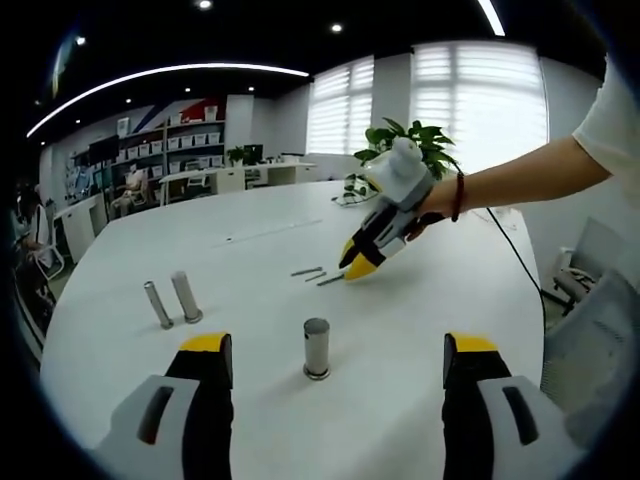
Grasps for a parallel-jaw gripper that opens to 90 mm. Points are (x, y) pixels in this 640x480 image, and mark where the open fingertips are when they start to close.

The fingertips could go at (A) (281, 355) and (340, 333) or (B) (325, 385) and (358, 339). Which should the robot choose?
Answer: A

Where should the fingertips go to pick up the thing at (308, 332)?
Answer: [[284, 360], [346, 340]]

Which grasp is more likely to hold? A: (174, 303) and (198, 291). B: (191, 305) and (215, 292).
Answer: A

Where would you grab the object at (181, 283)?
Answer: [[182, 313], [189, 281]]

